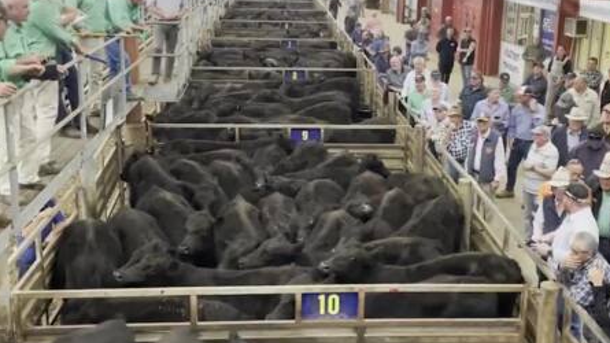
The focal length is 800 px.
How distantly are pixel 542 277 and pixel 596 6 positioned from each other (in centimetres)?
1156

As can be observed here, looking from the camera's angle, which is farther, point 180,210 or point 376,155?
point 376,155

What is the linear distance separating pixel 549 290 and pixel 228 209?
12.9ft

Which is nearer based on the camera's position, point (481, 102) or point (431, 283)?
point (431, 283)

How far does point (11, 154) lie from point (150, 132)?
5351 millimetres

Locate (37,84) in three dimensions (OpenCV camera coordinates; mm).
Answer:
(-1992, -650, 5993)

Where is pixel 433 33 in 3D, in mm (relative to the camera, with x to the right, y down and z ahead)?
(5185, -5543, 31796)

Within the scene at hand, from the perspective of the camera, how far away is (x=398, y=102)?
11711 millimetres

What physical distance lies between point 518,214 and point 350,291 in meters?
6.01

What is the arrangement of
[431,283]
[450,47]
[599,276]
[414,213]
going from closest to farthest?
1. [599,276]
2. [431,283]
3. [414,213]
4. [450,47]

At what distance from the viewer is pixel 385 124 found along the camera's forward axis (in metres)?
11.4

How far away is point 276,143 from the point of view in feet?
34.0

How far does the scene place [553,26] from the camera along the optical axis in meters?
18.9

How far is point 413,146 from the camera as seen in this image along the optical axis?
1015 centimetres

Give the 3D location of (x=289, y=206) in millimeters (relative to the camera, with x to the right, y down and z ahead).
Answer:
(-159, 371, 8508)

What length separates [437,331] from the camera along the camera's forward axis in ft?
17.6

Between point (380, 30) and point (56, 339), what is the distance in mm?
14986

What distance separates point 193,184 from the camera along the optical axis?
29.4ft

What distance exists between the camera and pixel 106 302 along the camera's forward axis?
19.3ft

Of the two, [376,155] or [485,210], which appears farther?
[376,155]

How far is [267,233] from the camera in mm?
7798

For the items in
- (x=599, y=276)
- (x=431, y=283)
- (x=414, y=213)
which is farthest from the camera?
(x=414, y=213)

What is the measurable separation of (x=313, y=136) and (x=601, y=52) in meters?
8.68
